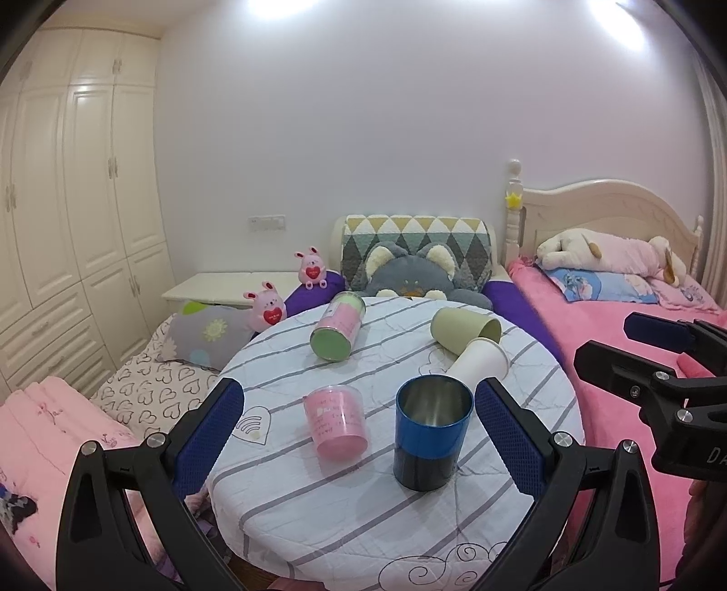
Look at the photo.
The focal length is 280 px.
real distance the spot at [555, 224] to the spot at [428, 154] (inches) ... 28.7
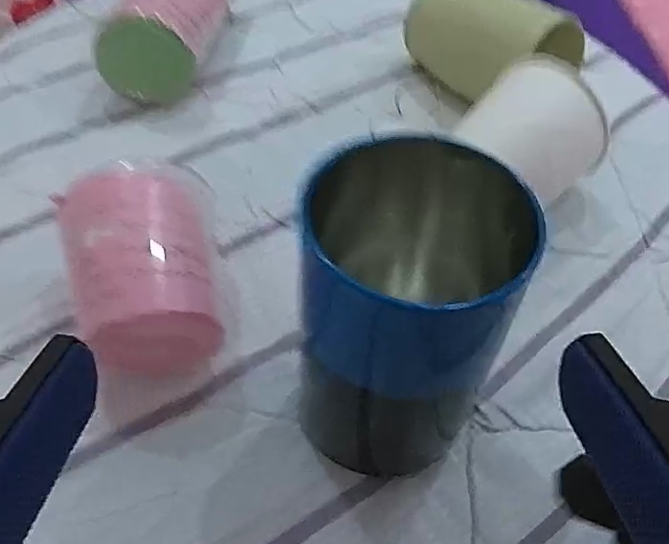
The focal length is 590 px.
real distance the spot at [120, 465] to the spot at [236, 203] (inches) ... 5.7
